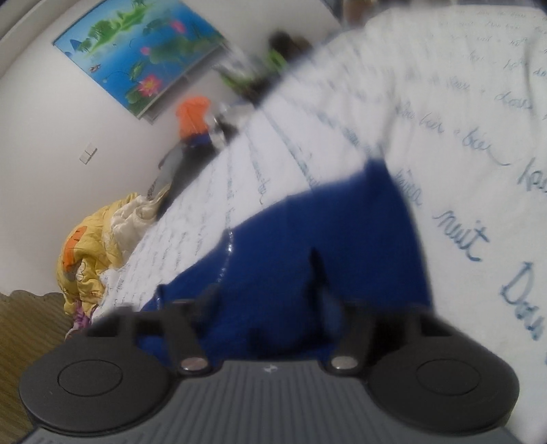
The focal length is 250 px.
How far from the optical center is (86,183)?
5.767 ft

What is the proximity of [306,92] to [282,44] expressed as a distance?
2.291 m

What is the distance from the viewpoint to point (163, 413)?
0.124 feet

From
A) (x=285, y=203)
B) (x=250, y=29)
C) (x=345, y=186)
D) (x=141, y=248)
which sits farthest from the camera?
(x=250, y=29)

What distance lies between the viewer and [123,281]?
0.634m

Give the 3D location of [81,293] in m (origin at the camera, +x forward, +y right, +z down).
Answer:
(0.813, -0.771, 0.260)

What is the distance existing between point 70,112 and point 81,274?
1.746m

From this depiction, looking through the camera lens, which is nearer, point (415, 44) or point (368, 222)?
point (368, 222)

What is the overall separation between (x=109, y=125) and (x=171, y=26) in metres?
1.163

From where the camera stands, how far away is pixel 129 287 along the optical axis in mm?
565

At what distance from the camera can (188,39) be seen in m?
1.877

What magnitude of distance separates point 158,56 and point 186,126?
3.881ft

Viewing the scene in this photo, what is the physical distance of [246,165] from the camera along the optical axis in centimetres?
45.6

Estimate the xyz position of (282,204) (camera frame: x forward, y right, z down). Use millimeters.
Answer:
(267, 12, -27)

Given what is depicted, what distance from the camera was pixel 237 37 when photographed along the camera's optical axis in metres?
2.090

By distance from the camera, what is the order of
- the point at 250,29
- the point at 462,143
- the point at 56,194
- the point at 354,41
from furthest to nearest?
1. the point at 250,29
2. the point at 56,194
3. the point at 354,41
4. the point at 462,143

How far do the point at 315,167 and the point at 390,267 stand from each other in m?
0.172

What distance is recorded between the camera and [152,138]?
6.517 feet

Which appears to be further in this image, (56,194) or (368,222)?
(56,194)

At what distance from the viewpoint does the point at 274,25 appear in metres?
2.108

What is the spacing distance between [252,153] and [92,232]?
835 millimetres

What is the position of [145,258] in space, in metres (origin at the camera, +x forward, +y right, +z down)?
(0.614, -0.330, 0.074)

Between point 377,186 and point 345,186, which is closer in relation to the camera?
point 377,186
